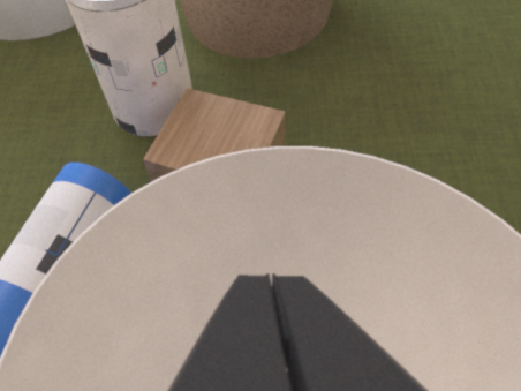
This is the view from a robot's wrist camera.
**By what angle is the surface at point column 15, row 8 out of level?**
approximately 83°

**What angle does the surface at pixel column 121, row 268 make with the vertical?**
approximately 16°

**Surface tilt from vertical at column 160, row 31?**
approximately 0°

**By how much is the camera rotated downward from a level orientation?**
approximately 57°

